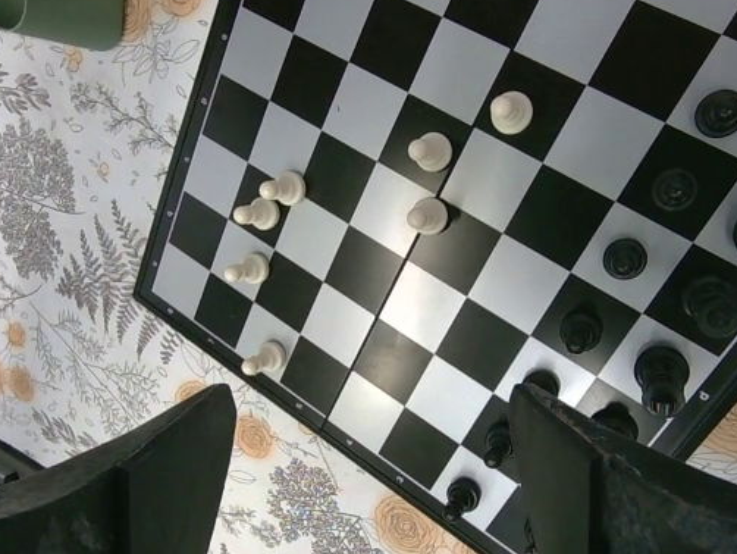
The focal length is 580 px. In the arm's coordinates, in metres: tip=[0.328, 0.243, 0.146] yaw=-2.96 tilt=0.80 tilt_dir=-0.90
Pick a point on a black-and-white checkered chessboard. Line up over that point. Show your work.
Black-and-white checkered chessboard: pixel (408, 332)
Where the gripper would land: (487, 325)
Offset right in the image ≈ -0.037 m
Offset up in the image ≈ -0.006 m
Image right, in the arm's axes = (cos(yaw), sin(yaw)) = (cos(-2.96), sin(-2.96)) = (-0.984, -0.181)
Image up, in the arm's axes = (-sin(yaw), cos(yaw)) = (0.181, -0.984)
Move = offset right × image right + offset up × image up = -0.037 × (-0.984, -0.181) + (-0.006) × (0.181, -0.984) = (0.035, 0.013) m
Target = tip + move = (0.328, 0.243) + (0.035, 0.013) = (0.363, 0.256) m
Distance to move = √(0.035² + 0.013²) = 0.037 m
Lined up before the move (within 0.02 m)? 0.037 ≥ 0.02, so no
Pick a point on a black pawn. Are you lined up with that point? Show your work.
Black pawn: pixel (723, 109)
Where the gripper would land: (487, 325)
Offset right in the image ≈ 0.082 m
Offset up in the image ≈ 0.081 m
Image right, in the arm's axes = (cos(yaw), sin(yaw)) = (cos(-2.96), sin(-2.96)) = (-0.984, -0.181)
Image up, in the arm's axes = (-sin(yaw), cos(yaw)) = (0.181, -0.984)
Move = offset right × image right + offset up × image up = 0.082 × (-0.984, -0.181) + 0.081 × (0.181, -0.984) = (-0.066, -0.095) m
Target = tip + move = (0.328, 0.243) + (-0.066, -0.095) = (0.262, 0.148) m
Distance to move = √((-0.066)² + (-0.095)²) = 0.116 m
Lined up (within 0.02 m)? 0.116 ≥ 0.02, so no
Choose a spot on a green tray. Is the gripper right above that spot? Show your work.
Green tray: pixel (63, 3)
Where the gripper would land: (487, 325)
Offset right in the image ≈ -0.207 m
Offset up in the image ≈ 0.153 m
Image right, in the arm's axes = (cos(yaw), sin(yaw)) = (cos(-2.96), sin(-2.96)) = (-0.984, -0.181)
Image up, in the arm's axes = (-sin(yaw), cos(yaw)) = (0.181, -0.984)
Move = offset right × image right + offset up × image up = -0.207 × (-0.984, -0.181) + 0.153 × (0.181, -0.984) = (0.231, -0.113) m
Target = tip + move = (0.328, 0.243) + (0.231, -0.113) = (0.559, 0.130) m
Distance to move = √(0.231² + (-0.113)²) = 0.257 m
Lined up (within 0.02 m)? 0.257 ≥ 0.02, so no
